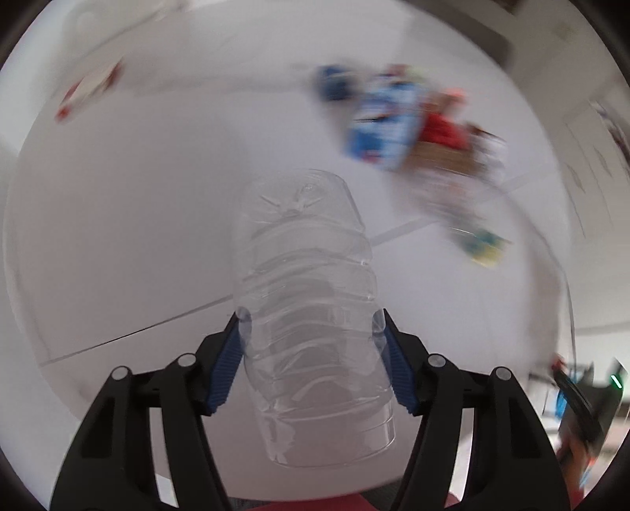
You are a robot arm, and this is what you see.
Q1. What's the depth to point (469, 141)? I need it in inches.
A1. Roughly 7 in.

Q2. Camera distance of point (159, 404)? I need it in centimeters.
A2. About 6 cm from the camera.

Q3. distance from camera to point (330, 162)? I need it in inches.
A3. Close to 8 in.

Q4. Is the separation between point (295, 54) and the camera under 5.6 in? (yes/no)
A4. No

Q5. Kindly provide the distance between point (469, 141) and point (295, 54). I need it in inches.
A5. They're about 10 in apart.

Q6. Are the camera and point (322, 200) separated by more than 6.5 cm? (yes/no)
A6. Yes

